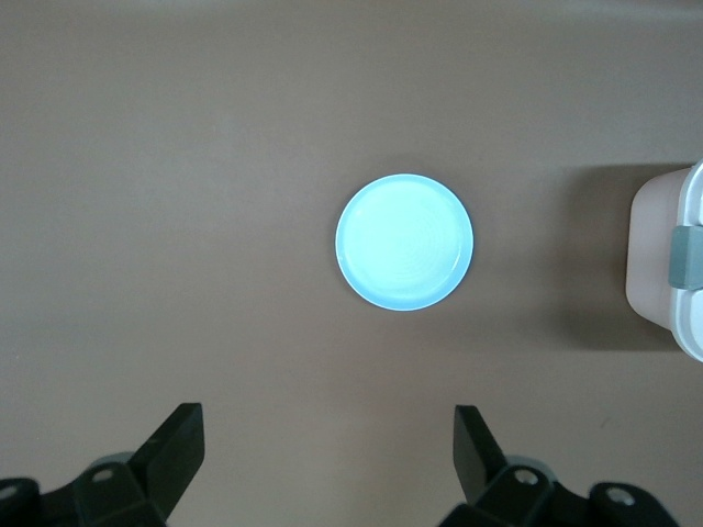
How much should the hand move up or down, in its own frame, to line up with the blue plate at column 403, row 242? It's 0.061 metres up in the gripper's frame.
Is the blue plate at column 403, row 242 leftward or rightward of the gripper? right
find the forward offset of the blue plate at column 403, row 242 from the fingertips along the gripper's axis About 0.434 metres, forward only.
